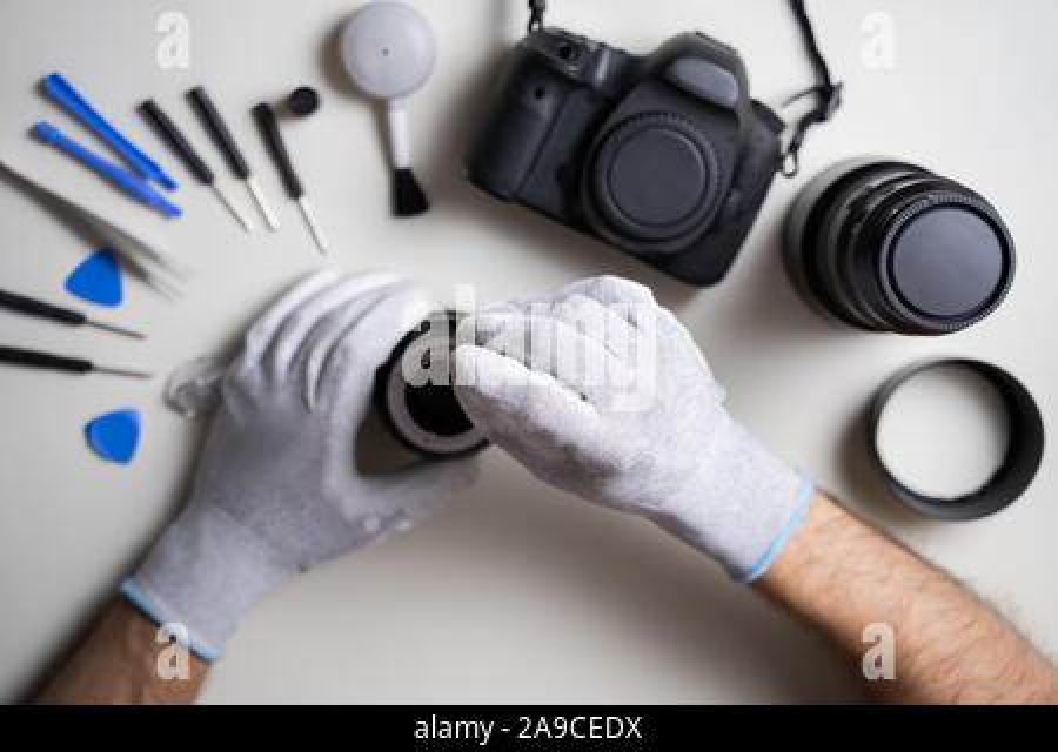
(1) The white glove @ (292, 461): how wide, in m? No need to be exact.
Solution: 0.11
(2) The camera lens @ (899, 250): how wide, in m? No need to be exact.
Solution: 0.10
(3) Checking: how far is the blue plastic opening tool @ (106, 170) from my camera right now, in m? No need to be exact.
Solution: 0.58
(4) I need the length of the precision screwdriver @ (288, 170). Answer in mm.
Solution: 82
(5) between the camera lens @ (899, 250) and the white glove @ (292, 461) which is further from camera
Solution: white glove
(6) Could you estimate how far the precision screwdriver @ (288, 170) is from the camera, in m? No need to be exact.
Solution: 0.58
